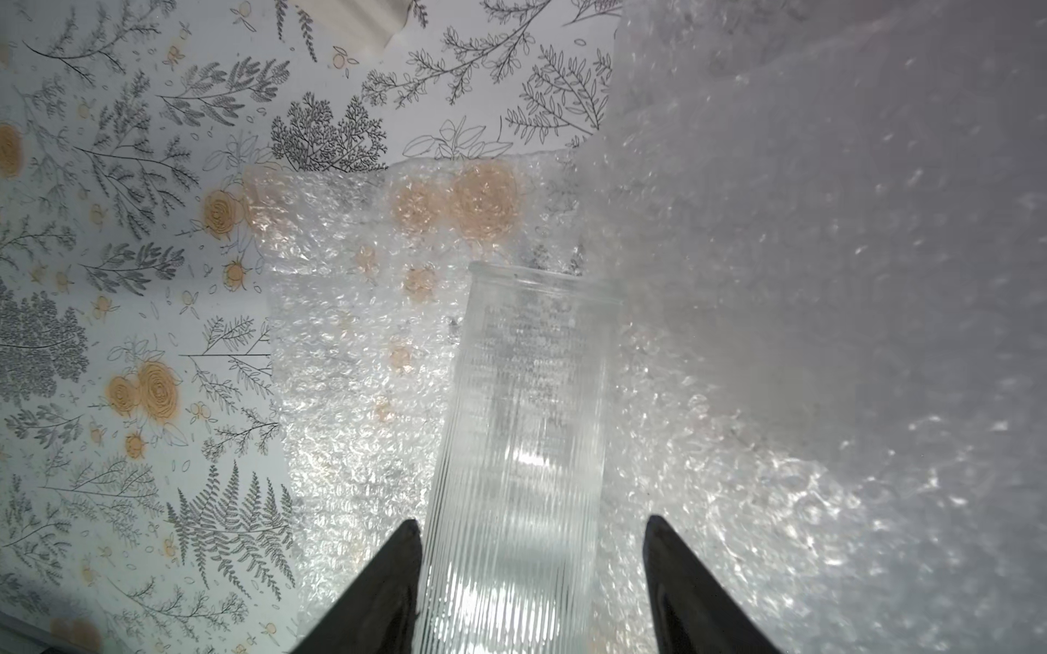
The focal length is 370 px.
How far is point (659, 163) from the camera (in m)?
0.173
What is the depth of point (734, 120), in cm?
16.3
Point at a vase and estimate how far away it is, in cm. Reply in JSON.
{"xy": [519, 442], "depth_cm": 20.4}
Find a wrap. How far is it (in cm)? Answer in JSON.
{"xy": [820, 255], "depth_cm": 16.0}
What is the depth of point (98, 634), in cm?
33.0
